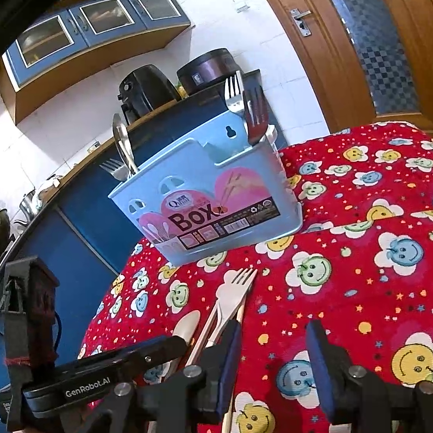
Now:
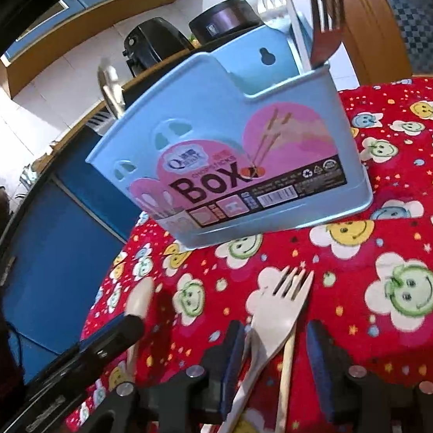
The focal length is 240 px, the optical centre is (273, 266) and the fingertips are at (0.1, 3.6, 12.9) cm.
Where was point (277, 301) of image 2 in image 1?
[233, 287]
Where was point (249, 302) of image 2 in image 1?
[217, 292]
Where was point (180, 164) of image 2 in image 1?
[176, 204]
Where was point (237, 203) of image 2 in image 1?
[211, 231]
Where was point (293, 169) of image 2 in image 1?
[245, 207]
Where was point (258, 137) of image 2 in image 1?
[222, 189]
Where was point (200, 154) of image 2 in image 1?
[188, 198]
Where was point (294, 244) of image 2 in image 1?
[246, 254]
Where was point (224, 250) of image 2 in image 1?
[202, 262]
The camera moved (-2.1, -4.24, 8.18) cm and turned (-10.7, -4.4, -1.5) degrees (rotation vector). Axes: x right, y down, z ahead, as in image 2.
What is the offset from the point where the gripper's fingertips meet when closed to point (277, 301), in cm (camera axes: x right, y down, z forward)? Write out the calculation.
Same point in image 1: (233, 287)
Lens distortion: small
Without the rotation = (233, 287) rotated by (10.7, 4.4, 1.5) degrees = (252, 241)
Shift in y = 241 - 301 = -60 px
Pixels from centre = 241 - 266 = -25 px
Depth = (focal length × move down - pixels from centre × move ahead) / shift = (240 × (-4.24) - (-25) × 8.18) / (-60) = (-1017.6 - (-204.5)) / (-60) = -813.1 / (-60) = 13.6 cm
Right of the camera = (x - centre x) × depth / focal length = (277 - 273) × 13.6 / 240 = 0.2 cm
Down from the camera = (y - centre y) × depth / focal length = (301 - 266) × 13.6 / 240 = 2.0 cm
From the fingertips = (right, down, depth) - fingertips = (0.2, 2.0, 13.6) - (0.1, 3.6, 12.9) = (0.1, -1.6, 0.7) cm
Would the fingertips close on that exact spot? maybe
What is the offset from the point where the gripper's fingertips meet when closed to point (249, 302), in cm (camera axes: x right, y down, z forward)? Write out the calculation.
Same point in image 1: (217, 292)
Lens distortion: small
Without the rotation = (217, 292) rotated by (10.7, 4.4, 1.5) degrees = (236, 246)
Shift in y = 246 - 302 = -56 px
Pixels from centre = 246 - 266 = -20 px
Depth = (focal length × move down - pixels from centre × move ahead) / shift = (240 × (-4.24) - (-20) × 8.18) / (-56) = (-1017.6 - (-163.6)) / (-56) = -854 / (-56) = 15.2 cm
Right of the camera = (x - centre x) × depth / focal length = (249 - 273) × 15.2 / 240 = -1.5 cm
Down from the camera = (y - centre y) × depth / focal length = (302 - 266) × 15.2 / 240 = 2.3 cm
From the fingertips = (right, down, depth) - fingertips = (-1.5, 2.3, 15.2) - (0.1, 3.6, 12.9) = (-1.6, -1.3, 2.3) cm
Would the fingertips close on that exact spot? no
